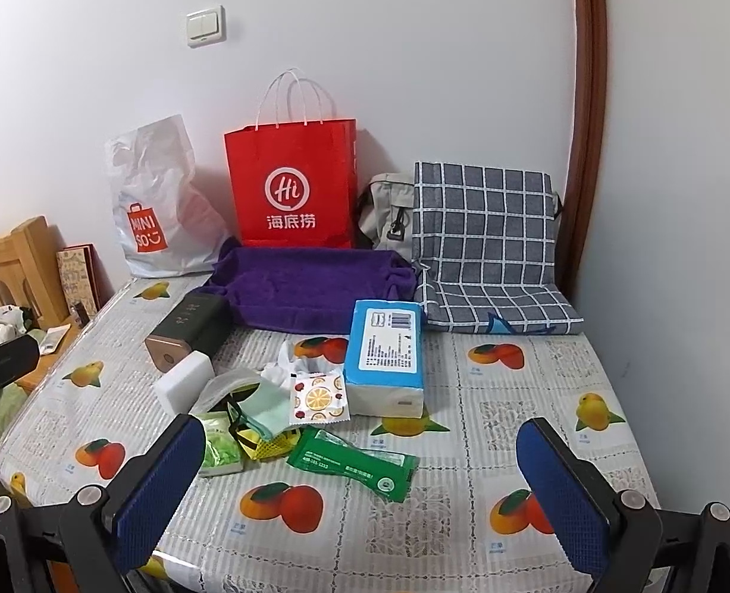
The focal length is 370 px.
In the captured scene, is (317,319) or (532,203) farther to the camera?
(532,203)

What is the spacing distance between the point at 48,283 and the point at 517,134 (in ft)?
4.371

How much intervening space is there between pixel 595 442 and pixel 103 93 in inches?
46.76

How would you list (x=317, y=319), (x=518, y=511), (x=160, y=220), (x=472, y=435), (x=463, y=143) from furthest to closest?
(x=463, y=143) → (x=160, y=220) → (x=317, y=319) → (x=472, y=435) → (x=518, y=511)

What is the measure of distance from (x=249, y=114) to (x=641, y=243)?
80.9 centimetres

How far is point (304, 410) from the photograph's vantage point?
37.3cm

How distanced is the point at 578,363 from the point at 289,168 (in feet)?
1.902

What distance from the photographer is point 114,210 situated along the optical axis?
62.3 centimetres

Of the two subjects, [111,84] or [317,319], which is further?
[111,84]

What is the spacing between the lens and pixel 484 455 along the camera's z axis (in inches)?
13.94

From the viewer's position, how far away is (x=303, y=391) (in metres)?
0.386

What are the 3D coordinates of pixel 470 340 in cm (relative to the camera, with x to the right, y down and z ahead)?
(15.4, 6.4, 51.9)

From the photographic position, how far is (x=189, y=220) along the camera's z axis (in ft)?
2.054

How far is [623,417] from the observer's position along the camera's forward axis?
376 mm

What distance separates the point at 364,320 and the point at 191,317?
24.2cm

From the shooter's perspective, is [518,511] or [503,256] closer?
[518,511]

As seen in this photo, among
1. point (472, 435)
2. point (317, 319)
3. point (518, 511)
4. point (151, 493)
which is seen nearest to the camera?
point (151, 493)

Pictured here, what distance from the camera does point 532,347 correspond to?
503 millimetres

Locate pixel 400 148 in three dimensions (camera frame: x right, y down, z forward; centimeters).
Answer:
(7.3, -30.8, 71.8)

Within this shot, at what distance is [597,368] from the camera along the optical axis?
459mm

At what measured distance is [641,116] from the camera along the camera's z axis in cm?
45.7

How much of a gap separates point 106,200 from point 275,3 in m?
0.657

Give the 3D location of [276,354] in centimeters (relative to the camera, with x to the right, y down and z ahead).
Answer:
(-12.6, 8.1, 50.5)
